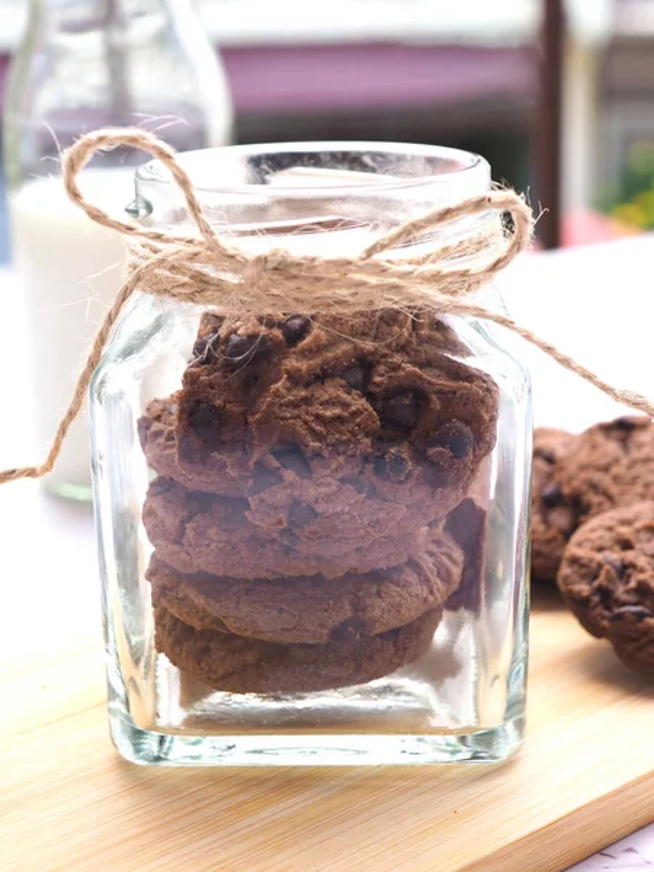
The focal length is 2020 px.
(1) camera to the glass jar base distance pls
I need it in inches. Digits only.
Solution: 14.7
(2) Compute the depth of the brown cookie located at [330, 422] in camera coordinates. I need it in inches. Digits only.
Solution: 13.7
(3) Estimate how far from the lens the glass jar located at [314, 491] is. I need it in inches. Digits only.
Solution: 13.7
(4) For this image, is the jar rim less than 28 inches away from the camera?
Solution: yes
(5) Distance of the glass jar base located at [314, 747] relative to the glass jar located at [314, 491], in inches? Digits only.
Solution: 2.1
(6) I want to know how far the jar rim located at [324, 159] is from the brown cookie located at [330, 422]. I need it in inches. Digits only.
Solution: 2.9
